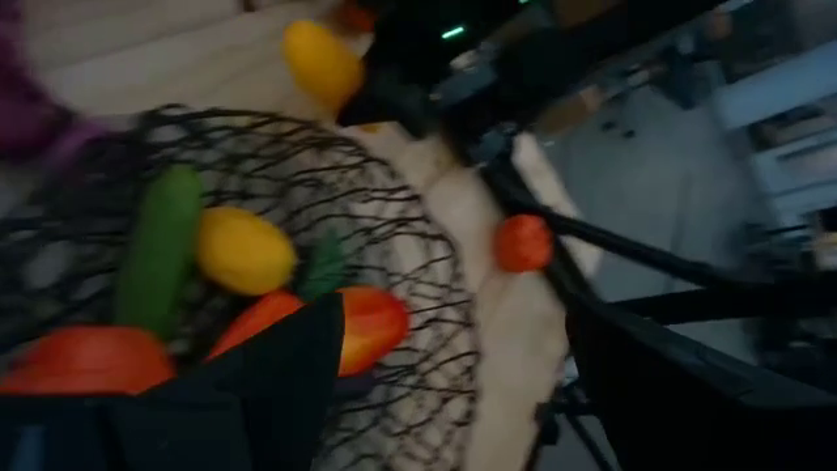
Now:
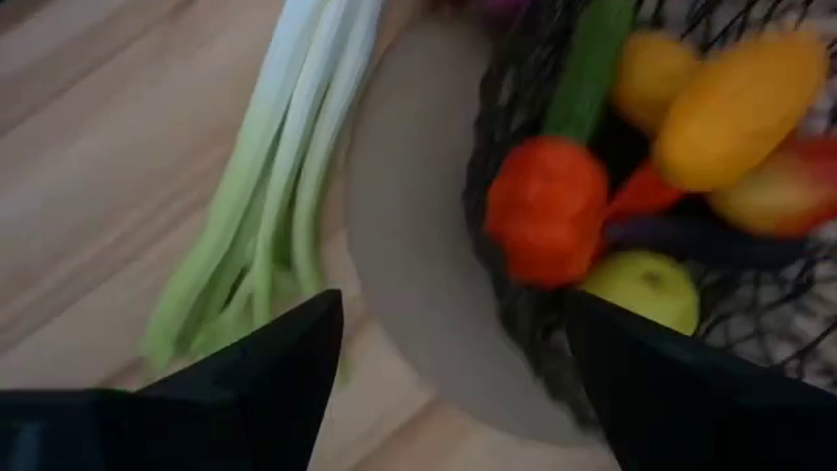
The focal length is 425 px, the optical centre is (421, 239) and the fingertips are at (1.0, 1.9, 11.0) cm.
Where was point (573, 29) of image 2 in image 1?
[141, 198]
